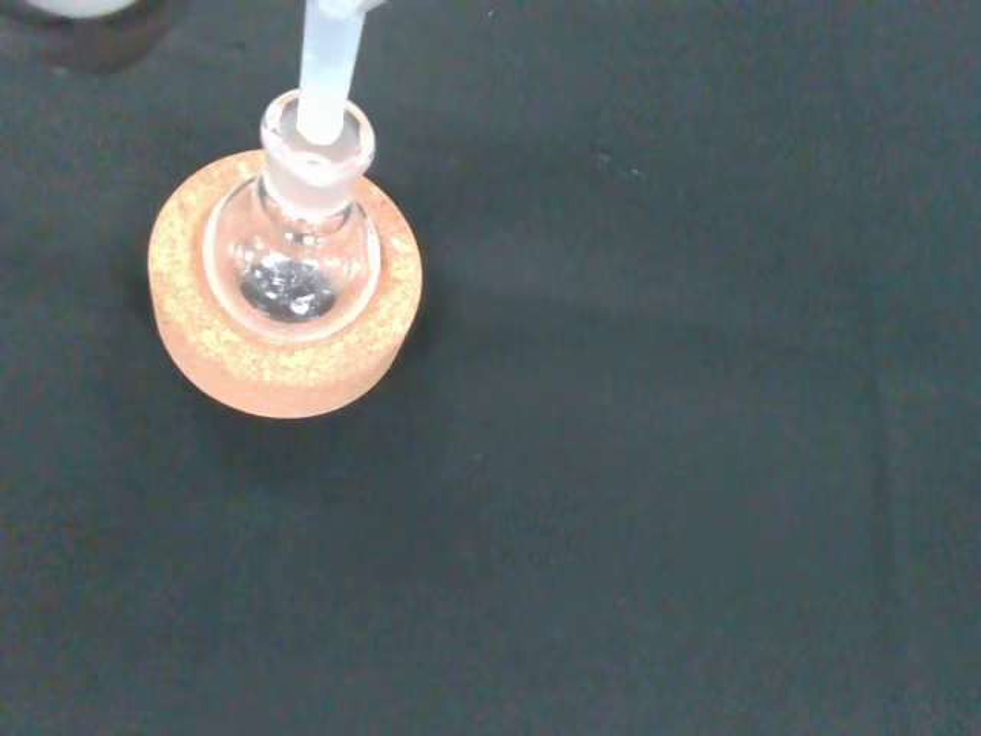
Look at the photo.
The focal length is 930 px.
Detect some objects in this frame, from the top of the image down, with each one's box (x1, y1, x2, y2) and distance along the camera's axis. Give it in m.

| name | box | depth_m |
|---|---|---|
| clear glass flask | [204, 90, 382, 342] | 0.260 |
| cork ring stand | [149, 150, 422, 419] | 0.263 |

